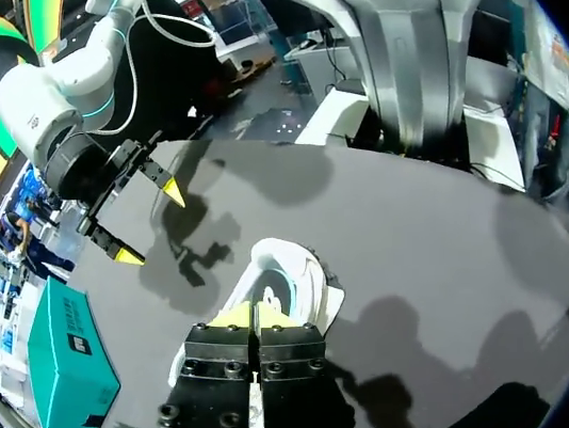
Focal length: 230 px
Query: I'd like the distance from the camera to the spot at pixel <271, 95>.
A) 609.1 cm B) 380.3 cm C) 237.4 cm
Result: C
Query: Compute the norm of the vector from the spot at pixel <301, 149> to the spot at pixel <377, 248>.
A) 24.5 cm B) 14.6 cm
Result: A
Query: Estimate how far the spot at pixel <271, 95> lies from the spot at pixel <368, 336> in the physical scene.
A) 264.8 cm B) 493.6 cm
Result: A
Query: Of the spot at pixel <171, 273> and the spot at pixel <377, 248>, which one is farther from the camera?
A) the spot at pixel <171, 273> B) the spot at pixel <377, 248>
Result: A
Query: Does the spot at pixel <340, 333> lie farther from the camera than the spot at pixel <301, 149>?
A) Yes B) No
Result: B
Query: What depth would a depth sensor at the camera report for the spot at pixel <372, 68>?
A) 5.7 cm B) 11.8 cm C) 24.5 cm D) 50.8 cm
Result: D
Query: What is the distance between the camera and the spot at pixel <368, 336>?
A) 21.1 cm B) 10.8 cm
Result: A
